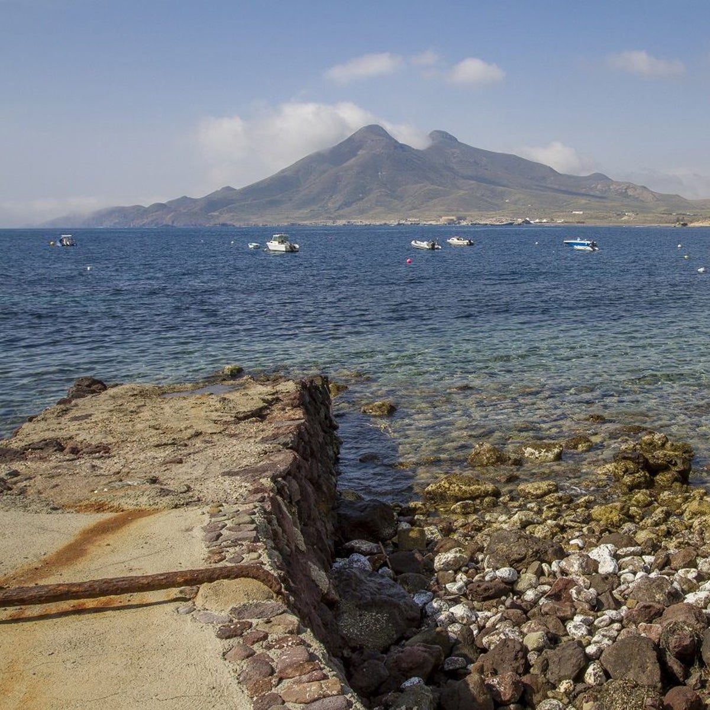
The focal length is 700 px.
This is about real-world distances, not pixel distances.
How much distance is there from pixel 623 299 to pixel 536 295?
23.8 ft

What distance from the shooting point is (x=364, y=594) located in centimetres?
1303

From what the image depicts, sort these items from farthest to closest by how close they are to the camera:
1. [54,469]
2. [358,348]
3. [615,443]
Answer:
[358,348]
[615,443]
[54,469]

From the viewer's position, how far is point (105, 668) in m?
8.32

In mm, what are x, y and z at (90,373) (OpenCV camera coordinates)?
(-12536, 854, 33031)

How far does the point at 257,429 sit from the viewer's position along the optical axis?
18344 millimetres

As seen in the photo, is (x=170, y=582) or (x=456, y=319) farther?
(x=456, y=319)

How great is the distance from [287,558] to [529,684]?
170 inches

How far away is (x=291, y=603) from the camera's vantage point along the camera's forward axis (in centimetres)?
982

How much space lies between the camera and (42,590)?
31.2 ft

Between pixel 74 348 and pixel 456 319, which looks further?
pixel 456 319

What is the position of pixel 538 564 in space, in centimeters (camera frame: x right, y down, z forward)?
(384, 439, 1464)

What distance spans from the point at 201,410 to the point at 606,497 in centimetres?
1160

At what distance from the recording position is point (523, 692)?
35.7 ft

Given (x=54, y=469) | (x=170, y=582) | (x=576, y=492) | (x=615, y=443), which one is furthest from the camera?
(x=615, y=443)

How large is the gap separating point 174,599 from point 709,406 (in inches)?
898

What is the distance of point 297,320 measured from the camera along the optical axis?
1927 inches

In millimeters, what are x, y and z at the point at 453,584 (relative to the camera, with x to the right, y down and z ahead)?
(2025, 4714, 14344)

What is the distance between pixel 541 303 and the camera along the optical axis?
56.1 metres

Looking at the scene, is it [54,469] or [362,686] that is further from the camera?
[54,469]

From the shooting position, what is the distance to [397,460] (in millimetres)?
22188

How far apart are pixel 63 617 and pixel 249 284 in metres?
69.2

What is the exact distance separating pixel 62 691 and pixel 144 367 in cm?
2700
